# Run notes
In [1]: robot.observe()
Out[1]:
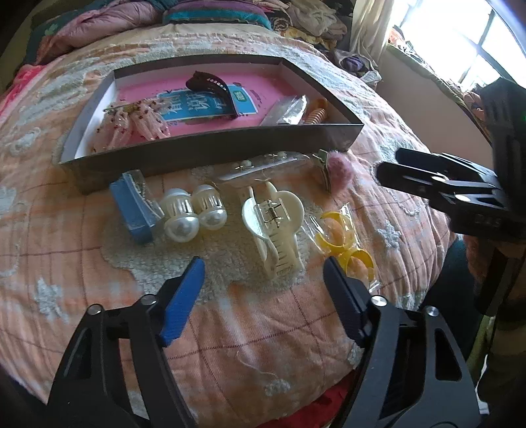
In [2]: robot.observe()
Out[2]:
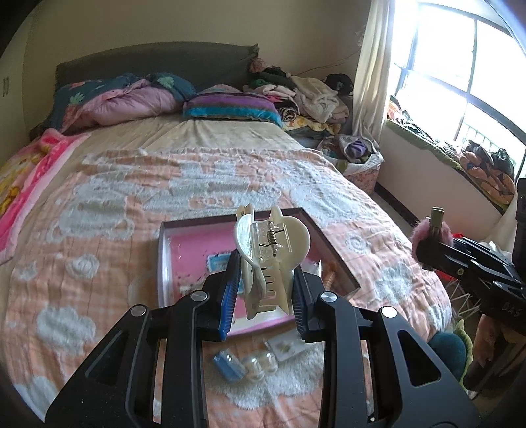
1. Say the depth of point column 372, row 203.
23.7 inches
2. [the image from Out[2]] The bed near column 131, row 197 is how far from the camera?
16.7 inches
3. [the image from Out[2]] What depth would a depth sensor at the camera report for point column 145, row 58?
48.9 inches
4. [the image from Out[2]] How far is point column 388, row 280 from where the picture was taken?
14.3 inches
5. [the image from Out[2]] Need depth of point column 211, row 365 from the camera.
8.0 inches
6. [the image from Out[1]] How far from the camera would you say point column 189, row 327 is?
4.3 inches
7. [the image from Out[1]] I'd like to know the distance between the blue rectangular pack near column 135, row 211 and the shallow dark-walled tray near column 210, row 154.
3.0 inches
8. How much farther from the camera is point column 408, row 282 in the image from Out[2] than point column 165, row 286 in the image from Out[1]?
11.1 inches
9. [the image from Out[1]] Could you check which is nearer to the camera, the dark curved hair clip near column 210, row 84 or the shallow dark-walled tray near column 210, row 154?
The shallow dark-walled tray
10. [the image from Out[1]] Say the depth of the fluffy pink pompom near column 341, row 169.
6.8 inches
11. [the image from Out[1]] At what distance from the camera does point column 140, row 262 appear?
4.7 inches
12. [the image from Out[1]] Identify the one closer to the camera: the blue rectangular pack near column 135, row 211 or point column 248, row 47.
The blue rectangular pack near column 135, row 211
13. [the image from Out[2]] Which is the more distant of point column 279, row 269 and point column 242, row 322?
Point column 242, row 322
